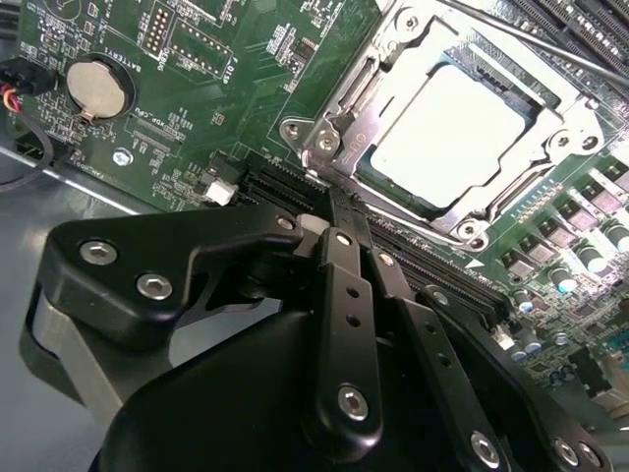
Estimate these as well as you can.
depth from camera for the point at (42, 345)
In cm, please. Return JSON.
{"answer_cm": 7.5}
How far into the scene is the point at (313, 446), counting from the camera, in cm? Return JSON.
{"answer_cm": 6.0}
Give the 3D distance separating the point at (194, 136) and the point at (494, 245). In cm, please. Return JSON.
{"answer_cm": 13.4}
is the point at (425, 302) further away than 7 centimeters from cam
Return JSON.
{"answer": true}
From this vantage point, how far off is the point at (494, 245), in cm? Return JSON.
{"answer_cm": 17.1}
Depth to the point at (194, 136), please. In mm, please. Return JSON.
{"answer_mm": 149}
